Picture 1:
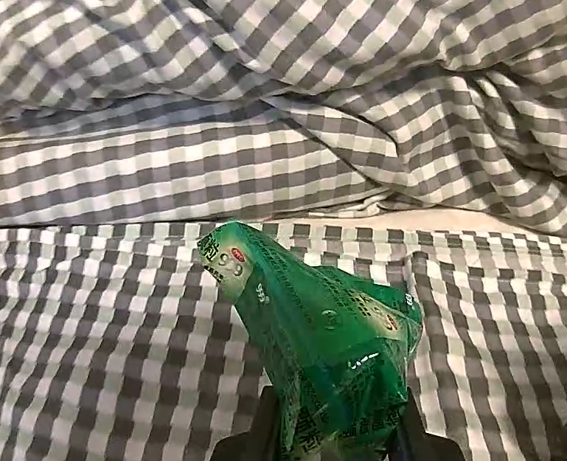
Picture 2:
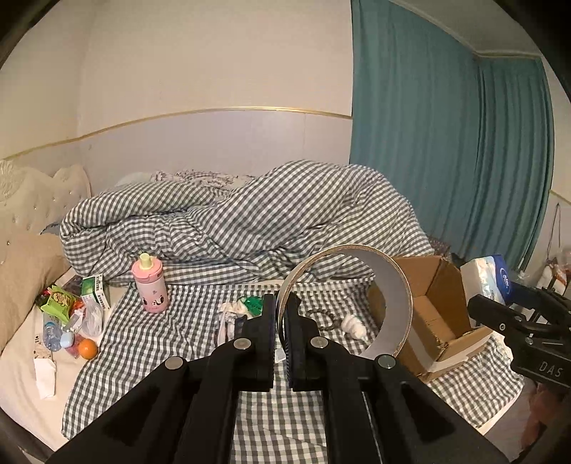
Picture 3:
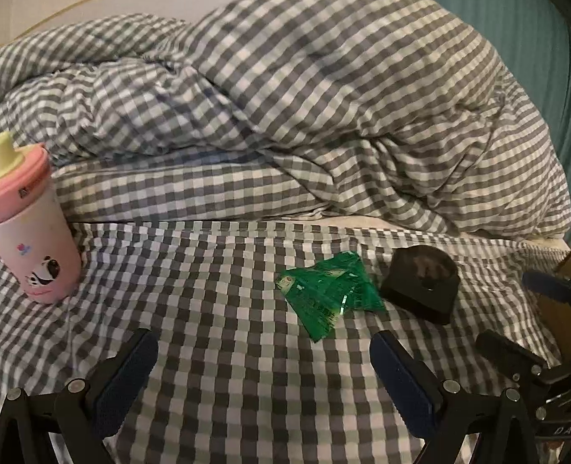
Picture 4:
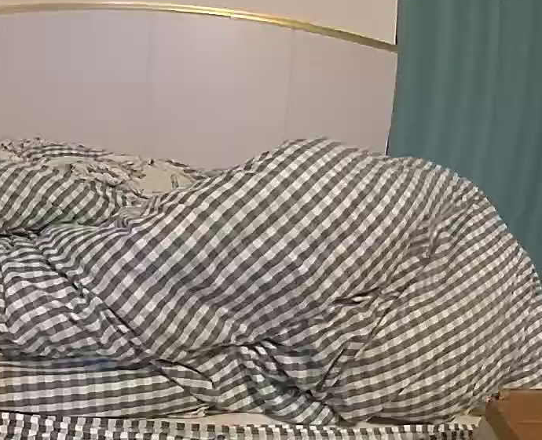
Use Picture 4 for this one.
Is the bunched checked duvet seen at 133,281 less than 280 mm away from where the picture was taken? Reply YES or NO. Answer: NO.
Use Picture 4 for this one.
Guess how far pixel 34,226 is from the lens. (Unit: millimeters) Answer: 590 mm.
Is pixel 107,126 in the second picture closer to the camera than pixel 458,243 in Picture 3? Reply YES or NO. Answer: NO.
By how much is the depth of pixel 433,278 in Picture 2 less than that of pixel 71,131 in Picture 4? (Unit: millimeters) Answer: 734 mm.
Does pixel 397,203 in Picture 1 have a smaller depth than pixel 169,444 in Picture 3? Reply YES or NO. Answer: NO.
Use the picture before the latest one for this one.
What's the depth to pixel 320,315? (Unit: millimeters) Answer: 181 mm.
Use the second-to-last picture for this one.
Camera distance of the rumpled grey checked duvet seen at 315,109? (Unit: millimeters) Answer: 215 mm.
